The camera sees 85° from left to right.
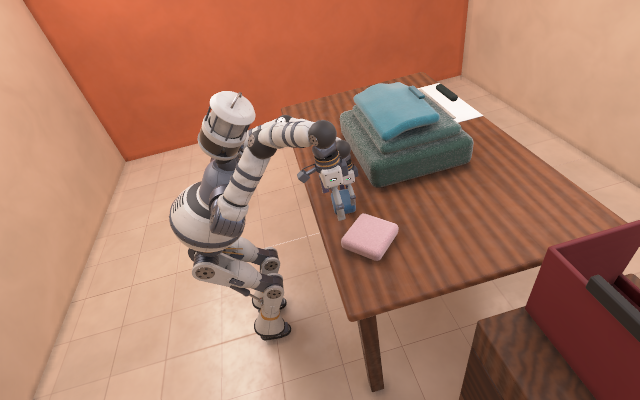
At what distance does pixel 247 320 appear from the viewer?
6.424ft

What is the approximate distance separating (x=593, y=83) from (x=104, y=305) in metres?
3.50

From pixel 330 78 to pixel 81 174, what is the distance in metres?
2.38

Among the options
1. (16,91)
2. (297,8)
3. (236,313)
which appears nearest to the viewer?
(236,313)

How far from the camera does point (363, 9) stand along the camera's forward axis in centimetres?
321.2

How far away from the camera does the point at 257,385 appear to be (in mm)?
1679

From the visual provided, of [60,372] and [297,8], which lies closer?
[60,372]

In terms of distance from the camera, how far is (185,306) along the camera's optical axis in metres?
2.10

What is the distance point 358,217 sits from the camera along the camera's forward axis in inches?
52.66

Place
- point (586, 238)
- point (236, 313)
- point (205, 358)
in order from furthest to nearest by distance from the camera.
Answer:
point (236, 313)
point (205, 358)
point (586, 238)

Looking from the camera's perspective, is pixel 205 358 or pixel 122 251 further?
pixel 122 251

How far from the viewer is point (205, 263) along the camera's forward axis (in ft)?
4.61

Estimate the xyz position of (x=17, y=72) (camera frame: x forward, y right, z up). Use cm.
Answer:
(237.2, -205.4, 86.6)

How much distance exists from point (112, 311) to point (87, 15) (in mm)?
2324

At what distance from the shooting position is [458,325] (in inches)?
68.42

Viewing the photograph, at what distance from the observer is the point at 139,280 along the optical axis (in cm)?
232.4

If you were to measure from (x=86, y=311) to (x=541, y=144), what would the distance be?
11.207ft

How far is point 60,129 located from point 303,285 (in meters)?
2.24

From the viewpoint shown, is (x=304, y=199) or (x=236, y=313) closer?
(x=236, y=313)

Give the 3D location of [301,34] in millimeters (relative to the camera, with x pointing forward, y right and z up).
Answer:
(3227, -171, 1529)

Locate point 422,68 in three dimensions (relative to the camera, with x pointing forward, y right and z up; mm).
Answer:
(3695, 1084, 1391)

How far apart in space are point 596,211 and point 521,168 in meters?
0.32

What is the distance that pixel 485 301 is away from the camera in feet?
5.94
